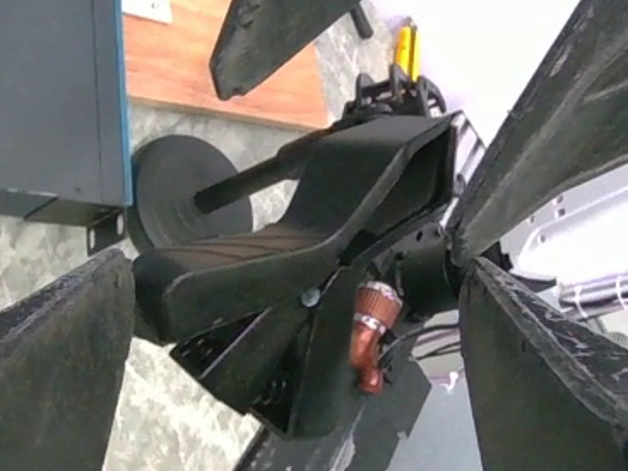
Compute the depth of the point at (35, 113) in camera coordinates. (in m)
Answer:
About 0.400 metres.
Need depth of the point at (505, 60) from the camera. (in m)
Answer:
About 0.840 metres.
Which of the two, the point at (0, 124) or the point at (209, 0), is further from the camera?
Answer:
The point at (209, 0).
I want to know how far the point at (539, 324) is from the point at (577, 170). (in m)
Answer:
About 0.056 metres.
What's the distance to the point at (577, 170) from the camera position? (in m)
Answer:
About 0.150 metres.
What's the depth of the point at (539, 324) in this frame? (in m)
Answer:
About 0.105 metres.
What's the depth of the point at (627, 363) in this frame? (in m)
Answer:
About 0.092 metres.
